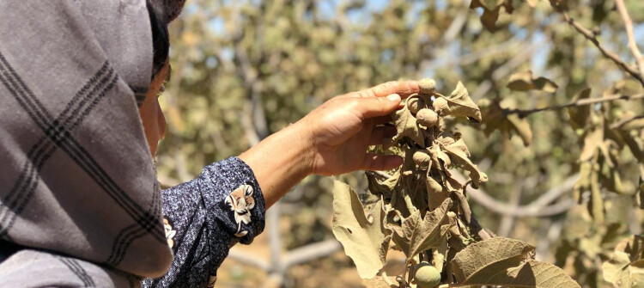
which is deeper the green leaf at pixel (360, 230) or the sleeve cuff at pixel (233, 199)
The sleeve cuff.
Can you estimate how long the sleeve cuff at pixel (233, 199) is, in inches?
4.5 in.
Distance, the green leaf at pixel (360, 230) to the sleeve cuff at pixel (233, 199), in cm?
28.7 cm.
